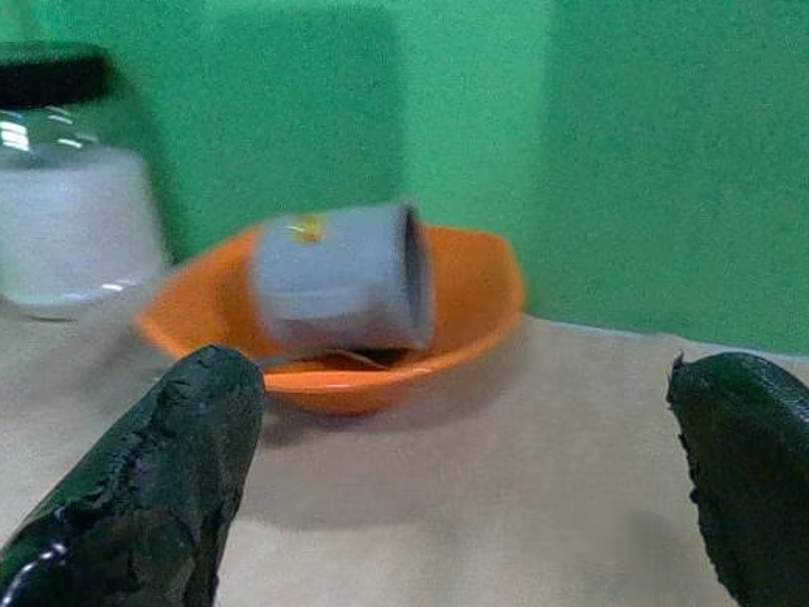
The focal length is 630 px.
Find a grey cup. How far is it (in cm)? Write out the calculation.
Position in the image: (336, 280)
Edge pixels: (250, 288), (430, 273)
Apparent size = sqrt((430 - 250)**2 + (288 - 273)**2) = 181 px
Actual size ~ 9.5 cm
Depth = focal length * actual size / apparent size = 630 * 9.5 / 181 = 33.1 cm
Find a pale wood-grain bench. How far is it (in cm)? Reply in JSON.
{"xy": [457, 587], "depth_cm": 23.0}
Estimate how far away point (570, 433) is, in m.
0.308
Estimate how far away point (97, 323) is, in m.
0.406
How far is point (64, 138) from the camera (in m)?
0.359
